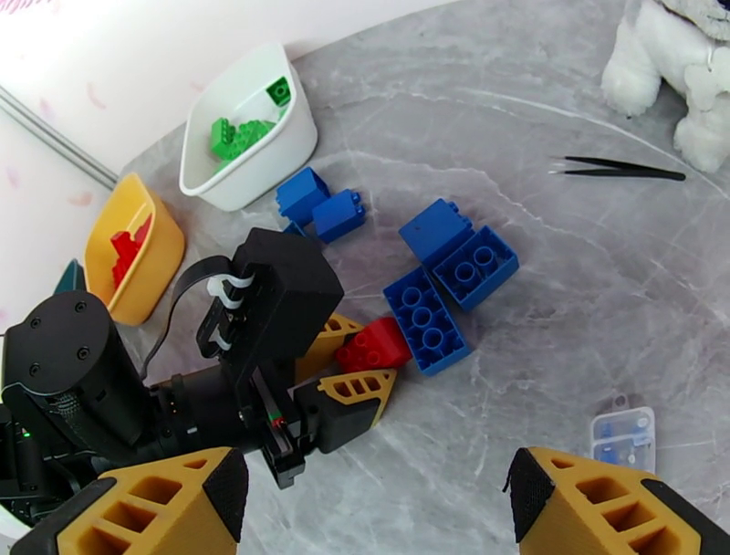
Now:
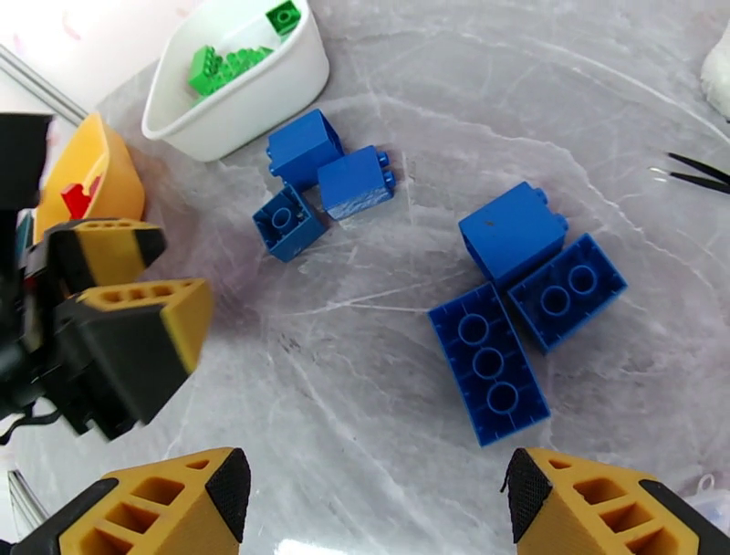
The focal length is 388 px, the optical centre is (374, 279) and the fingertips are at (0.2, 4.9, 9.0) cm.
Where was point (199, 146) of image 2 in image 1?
[225, 200]
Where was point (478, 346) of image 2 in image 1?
[415, 307]
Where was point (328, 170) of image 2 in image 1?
[319, 209]
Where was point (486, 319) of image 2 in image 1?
[420, 290]
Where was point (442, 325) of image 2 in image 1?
[392, 297]
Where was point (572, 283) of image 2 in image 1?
[476, 259]
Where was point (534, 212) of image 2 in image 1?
[446, 217]
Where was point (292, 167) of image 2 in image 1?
[294, 209]
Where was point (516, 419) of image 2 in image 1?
[444, 353]
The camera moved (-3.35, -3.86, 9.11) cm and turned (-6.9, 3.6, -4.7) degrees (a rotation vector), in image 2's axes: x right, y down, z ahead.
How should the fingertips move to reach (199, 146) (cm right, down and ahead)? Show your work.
In image 1: (225, 200)
Lens distortion: too large to triangulate
Estimated depth ≈ 26.0 cm
Right of the camera ≈ -13.4 cm
Down from the camera ≈ -10.2 cm
From the fingertips = (right, down, depth) − fingertips = (-13.4, -10.2, 26.0) − (0.2, 4.9, 9.0) = (-13.6, -15.1, 17.0) cm
Is that point where the fingertips would close? no
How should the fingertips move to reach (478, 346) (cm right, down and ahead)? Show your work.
In image 1: (415, 307)
Lens distortion: small
With the camera's turn undone = (415, 307) rotated by (6.9, -3.6, 4.7) degrees = (390, 262)
Parallax in x = 390 − 478 = -88 px
Pixels from centre = 390 − 374 = 16 px
Depth = (focal length × move right − pixels from centre × move ahead) ÷ parallax = (388 × (-3.35) − 16 × 9.11) ÷ (-88) = (-1299.8 − 145.76) ÷ (-88) = -1445.56 ÷ (-88) = 16.4 cm
Right of the camera ≈ 4.6 cm
Down from the camera ≈ 2.9 cm
From the fingertips = (right, down, depth) − fingertips = (4.6, 2.9, 16.4) − (0.2, 4.9, 9.0) = (4.4, -2.0, 7.4) cm
Is that point where the fingertips would close? no
